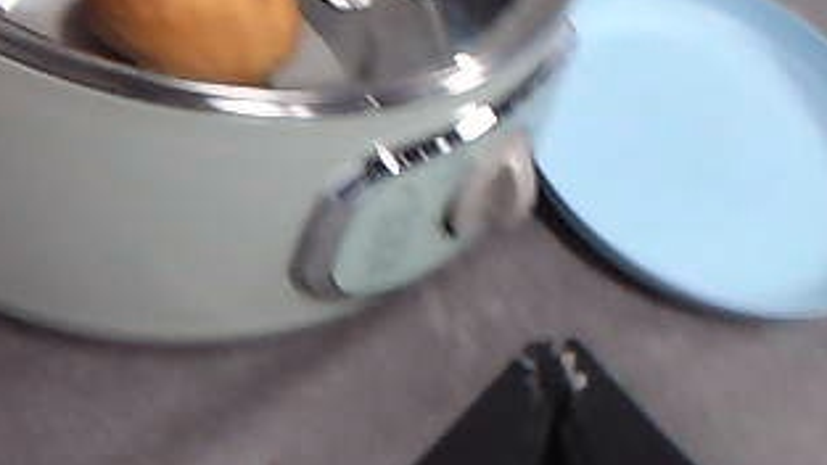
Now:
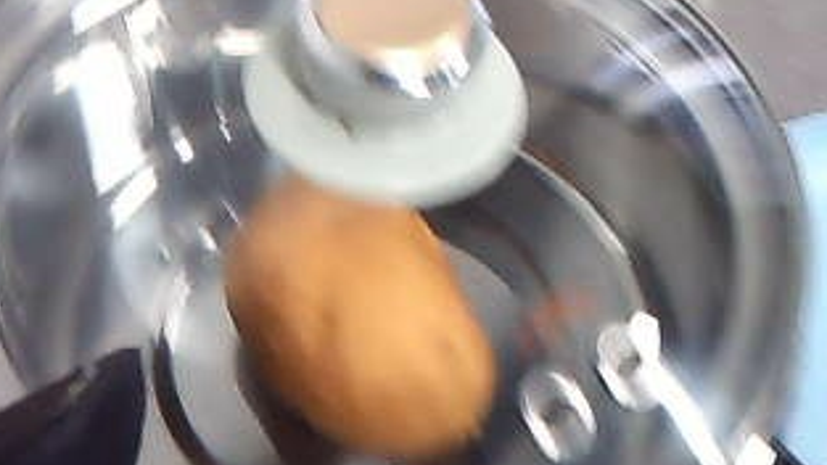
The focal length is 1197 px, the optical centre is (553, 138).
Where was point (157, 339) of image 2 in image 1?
out of view
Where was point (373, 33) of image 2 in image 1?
out of view
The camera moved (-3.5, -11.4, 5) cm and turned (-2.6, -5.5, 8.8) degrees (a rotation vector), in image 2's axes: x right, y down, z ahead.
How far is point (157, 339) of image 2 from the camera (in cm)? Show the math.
Match in image 1: out of view, so can't triangulate
Estimated depth ≈ 39.2 cm
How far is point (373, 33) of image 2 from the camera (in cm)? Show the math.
Match in image 1: out of view, so can't triangulate
Estimated depth ≈ 29.1 cm
